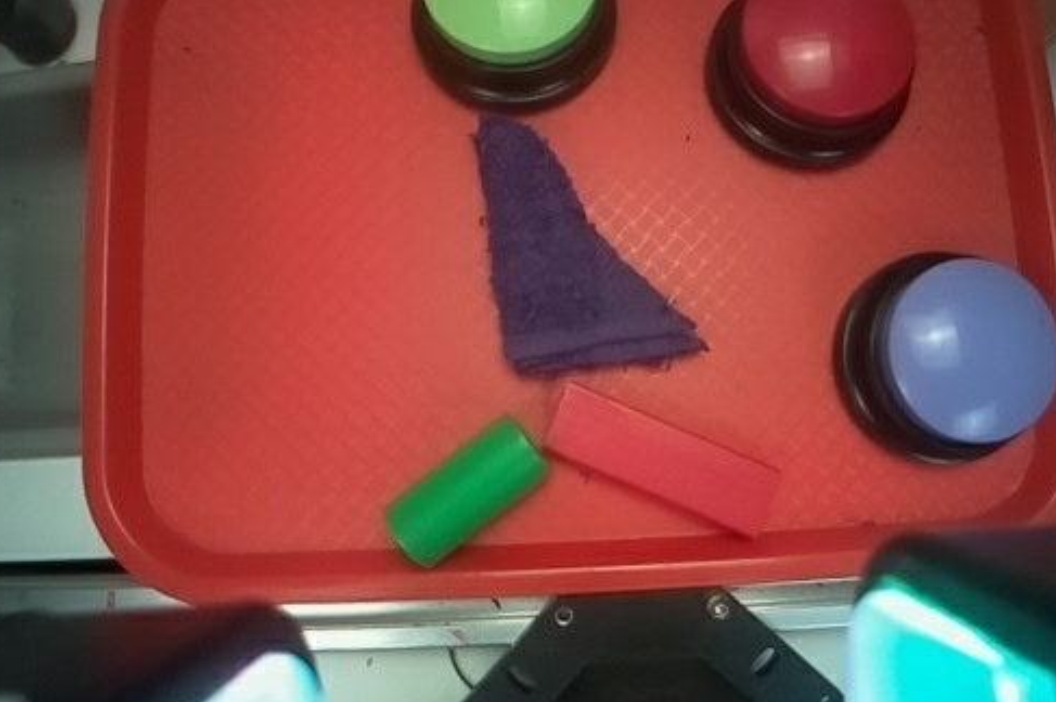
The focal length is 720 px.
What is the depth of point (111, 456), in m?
0.276
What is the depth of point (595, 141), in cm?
30.0
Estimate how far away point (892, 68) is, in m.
0.267
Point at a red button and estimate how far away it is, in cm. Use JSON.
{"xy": [825, 22], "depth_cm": 26.6}
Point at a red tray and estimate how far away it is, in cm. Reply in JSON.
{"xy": [293, 326], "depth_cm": 29.3}
